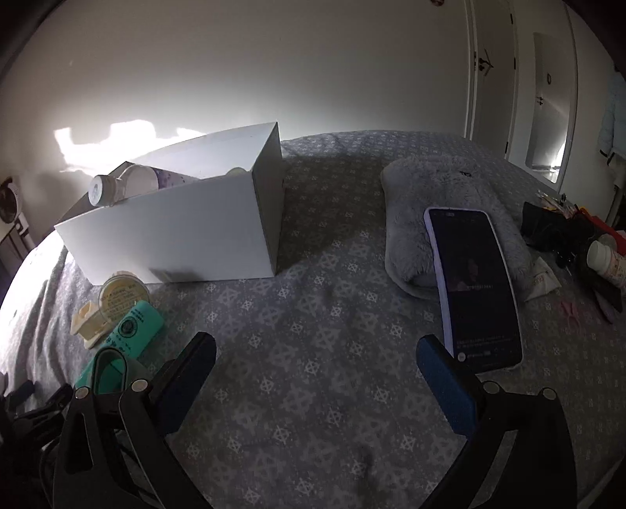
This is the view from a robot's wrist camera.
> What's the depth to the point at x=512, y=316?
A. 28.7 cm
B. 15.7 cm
B
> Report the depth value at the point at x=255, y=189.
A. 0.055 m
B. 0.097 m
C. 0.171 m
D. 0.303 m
C
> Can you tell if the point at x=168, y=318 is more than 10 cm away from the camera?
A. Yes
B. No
A
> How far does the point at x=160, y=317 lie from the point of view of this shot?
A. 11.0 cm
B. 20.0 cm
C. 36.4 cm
B
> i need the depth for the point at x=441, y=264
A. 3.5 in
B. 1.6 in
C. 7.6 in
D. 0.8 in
C
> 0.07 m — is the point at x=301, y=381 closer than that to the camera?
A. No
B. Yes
A
